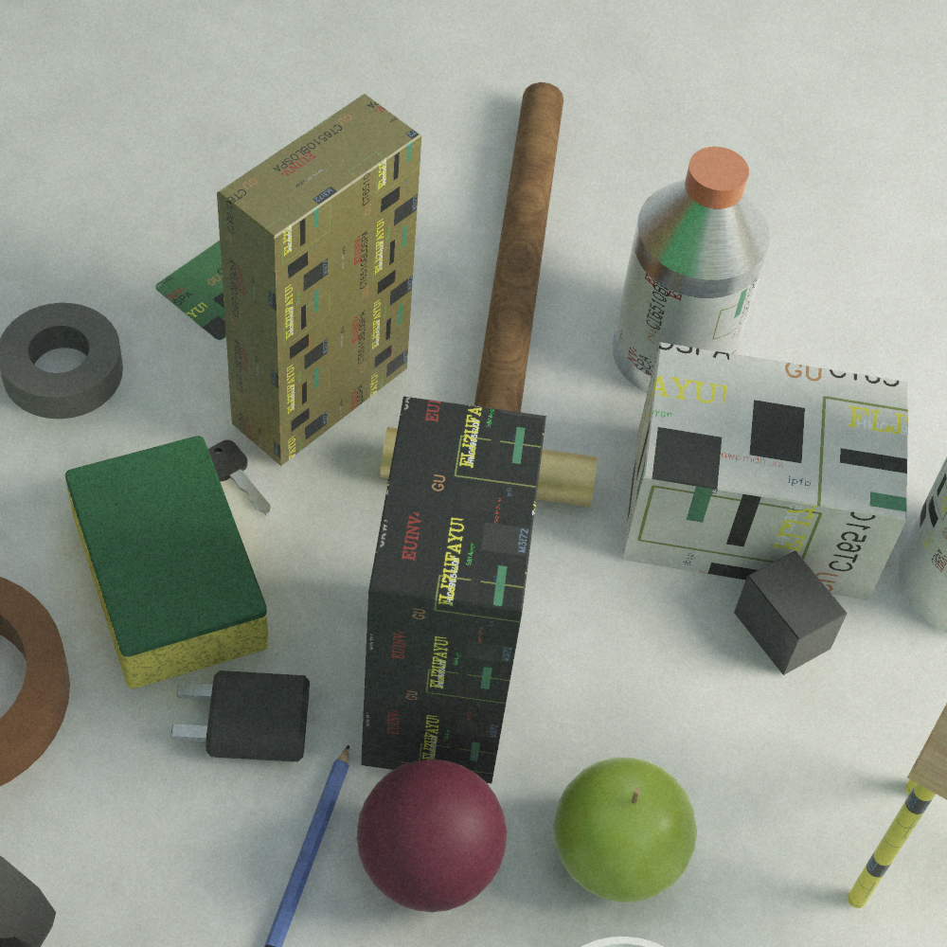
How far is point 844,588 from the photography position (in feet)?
3.09

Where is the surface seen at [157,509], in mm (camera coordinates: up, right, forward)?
(-17, -154, 905)

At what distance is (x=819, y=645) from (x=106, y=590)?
34.8 cm

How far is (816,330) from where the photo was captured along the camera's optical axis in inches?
41.34

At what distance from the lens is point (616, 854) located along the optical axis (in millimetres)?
805

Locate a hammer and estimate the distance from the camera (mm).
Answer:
(521, 293), 1018 mm

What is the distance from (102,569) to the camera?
34.80 inches

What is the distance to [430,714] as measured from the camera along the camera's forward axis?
0.83 m

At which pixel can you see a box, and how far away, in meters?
(768, 468), 0.898 meters

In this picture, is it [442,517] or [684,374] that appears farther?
[684,374]

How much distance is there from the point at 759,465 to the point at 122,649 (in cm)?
31.6

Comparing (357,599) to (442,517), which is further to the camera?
(357,599)

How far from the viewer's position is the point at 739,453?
2.960 feet

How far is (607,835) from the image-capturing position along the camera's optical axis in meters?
0.81

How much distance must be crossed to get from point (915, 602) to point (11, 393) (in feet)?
1.58

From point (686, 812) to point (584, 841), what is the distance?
0.05 m

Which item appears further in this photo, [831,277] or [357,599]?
[831,277]

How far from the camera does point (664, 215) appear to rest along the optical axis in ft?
3.07

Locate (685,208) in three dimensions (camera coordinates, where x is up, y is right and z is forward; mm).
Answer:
(132, 106, 926)
